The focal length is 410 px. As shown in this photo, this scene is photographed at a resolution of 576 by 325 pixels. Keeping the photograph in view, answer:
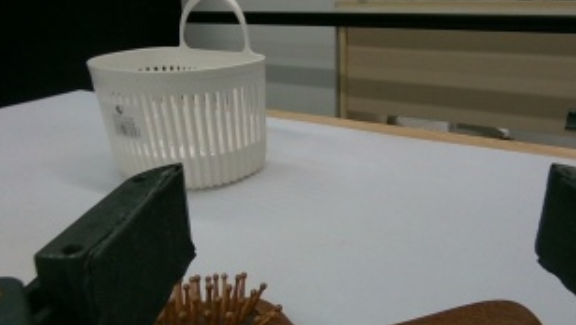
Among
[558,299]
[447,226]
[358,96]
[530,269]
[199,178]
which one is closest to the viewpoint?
[558,299]

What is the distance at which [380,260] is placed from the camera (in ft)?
0.809

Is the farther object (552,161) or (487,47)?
(487,47)

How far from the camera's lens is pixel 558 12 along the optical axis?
3.556ft

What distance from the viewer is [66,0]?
95.0cm

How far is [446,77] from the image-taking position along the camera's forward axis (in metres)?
1.379

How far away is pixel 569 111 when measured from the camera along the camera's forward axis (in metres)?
1.216

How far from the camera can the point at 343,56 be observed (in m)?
1.551

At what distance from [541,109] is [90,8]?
1340mm

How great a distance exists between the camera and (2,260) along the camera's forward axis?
27.1cm

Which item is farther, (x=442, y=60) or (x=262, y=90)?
(x=442, y=60)

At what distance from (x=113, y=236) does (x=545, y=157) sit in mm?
413

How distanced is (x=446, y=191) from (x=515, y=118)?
119.3cm

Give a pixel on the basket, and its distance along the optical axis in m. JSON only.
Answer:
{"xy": [178, 124], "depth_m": 0.327}

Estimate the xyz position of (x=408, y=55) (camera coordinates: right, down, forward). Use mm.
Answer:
(433, -385, 1416)

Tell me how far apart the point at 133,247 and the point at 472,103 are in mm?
1478

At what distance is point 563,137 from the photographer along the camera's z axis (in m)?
1.332

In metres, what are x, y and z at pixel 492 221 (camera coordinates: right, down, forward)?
(0.147, 0.042, 0.279)
